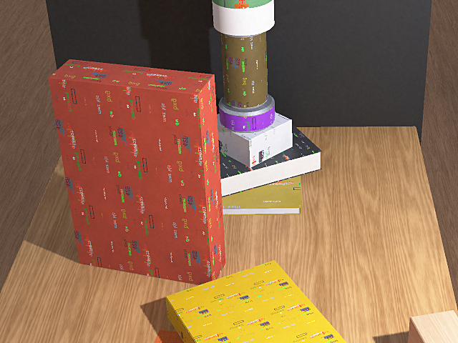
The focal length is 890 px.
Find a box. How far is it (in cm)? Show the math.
Position in the image: (142, 168)
Opposite edges: (65, 176), (219, 167)
Apparent size = √((219 − 65)² + (176 − 167)²) = 154 px
Physical size ≈ 20.3 cm
Distance = focal length × physical size ÷ apparent size = 890 × 20.3 ÷ 154 = 117.3 cm
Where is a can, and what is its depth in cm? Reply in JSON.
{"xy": [247, 116], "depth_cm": 131.6}
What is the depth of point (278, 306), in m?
1.088
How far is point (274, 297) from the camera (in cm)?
110.3
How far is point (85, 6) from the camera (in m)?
1.447
